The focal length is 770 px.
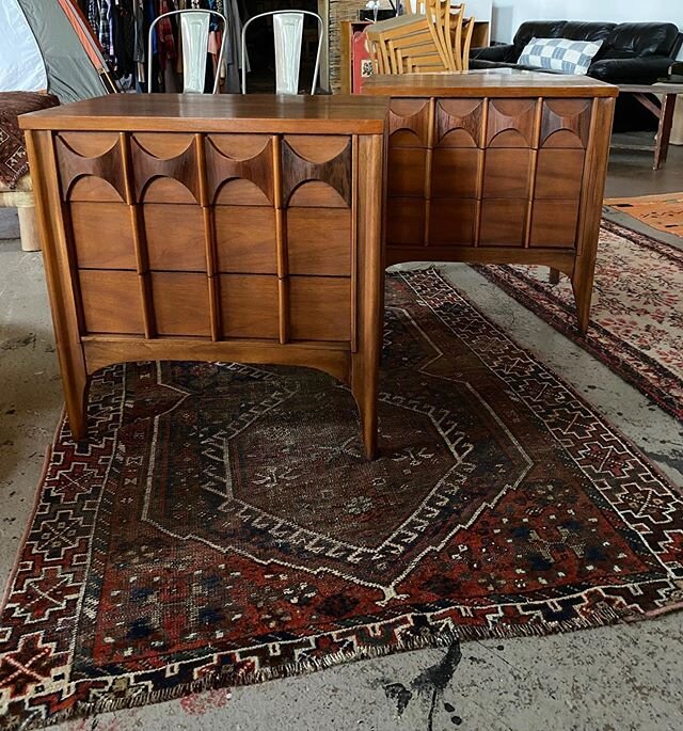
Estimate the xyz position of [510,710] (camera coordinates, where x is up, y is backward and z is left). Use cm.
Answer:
(-45, -101, -22)

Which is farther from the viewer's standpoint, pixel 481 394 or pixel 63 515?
pixel 481 394

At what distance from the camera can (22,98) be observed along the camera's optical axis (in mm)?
3320

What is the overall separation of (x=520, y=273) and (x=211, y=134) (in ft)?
5.55

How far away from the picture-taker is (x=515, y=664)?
1081 millimetres

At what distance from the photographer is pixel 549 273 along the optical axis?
2801 millimetres

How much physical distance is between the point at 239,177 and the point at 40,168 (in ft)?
1.26

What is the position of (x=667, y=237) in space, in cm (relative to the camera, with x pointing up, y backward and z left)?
(55, -333, -141)

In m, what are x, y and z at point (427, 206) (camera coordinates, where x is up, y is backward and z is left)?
(0.46, -2.22, -0.25)

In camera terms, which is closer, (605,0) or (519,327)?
(519,327)

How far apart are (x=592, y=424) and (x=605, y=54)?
578 centimetres

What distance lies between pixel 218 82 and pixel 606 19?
4.79 m

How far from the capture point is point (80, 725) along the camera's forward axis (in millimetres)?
983

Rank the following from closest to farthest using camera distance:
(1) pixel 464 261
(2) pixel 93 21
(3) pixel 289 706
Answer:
(3) pixel 289 706, (1) pixel 464 261, (2) pixel 93 21

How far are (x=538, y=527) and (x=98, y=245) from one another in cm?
100

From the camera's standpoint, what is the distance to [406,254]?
7.55 ft

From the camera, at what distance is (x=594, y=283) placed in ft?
8.97

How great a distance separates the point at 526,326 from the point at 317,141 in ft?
3.86

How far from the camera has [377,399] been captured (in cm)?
156

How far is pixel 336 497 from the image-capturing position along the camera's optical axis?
1.47 meters

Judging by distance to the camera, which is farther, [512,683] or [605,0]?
[605,0]

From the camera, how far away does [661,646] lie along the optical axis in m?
1.11

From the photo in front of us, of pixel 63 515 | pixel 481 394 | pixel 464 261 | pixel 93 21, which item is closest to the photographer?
pixel 63 515
